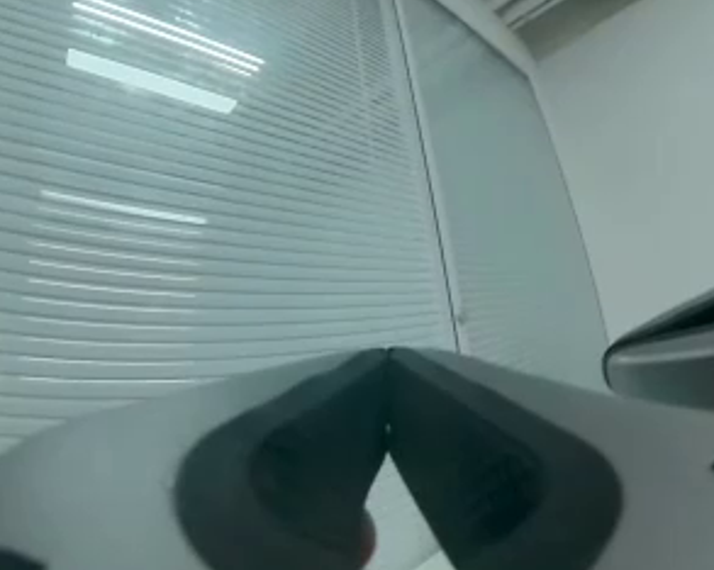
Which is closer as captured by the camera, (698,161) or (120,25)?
(120,25)

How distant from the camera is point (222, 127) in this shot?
53.8 centimetres

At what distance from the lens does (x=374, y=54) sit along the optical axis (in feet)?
2.715

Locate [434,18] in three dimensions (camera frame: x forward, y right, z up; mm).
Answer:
(1094, 287, 973)

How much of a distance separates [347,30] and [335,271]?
2.070ft

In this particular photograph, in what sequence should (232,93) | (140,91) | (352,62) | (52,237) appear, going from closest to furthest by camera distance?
(52,237) < (140,91) < (232,93) < (352,62)

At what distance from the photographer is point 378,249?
0.715 m

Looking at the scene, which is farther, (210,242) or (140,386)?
(210,242)

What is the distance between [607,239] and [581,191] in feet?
0.887

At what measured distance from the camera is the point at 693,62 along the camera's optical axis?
109.8cm

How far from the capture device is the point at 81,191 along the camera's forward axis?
0.401m

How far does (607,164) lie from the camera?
1450mm

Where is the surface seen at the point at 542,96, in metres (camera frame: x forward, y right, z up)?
(1.645, 1.010, 0.973)

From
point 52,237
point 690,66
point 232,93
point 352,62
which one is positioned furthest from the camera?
point 690,66

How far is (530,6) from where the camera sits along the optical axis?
1.423m

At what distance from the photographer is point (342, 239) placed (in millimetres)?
662

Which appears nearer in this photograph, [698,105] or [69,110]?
[69,110]

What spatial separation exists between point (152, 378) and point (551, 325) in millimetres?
1109

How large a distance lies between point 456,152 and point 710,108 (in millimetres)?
1341

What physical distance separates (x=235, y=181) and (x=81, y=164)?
22.1 cm

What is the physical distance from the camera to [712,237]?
45.92 inches

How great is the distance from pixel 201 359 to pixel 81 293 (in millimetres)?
167

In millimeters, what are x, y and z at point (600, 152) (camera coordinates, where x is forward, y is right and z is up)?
(1471, 1181, 579)
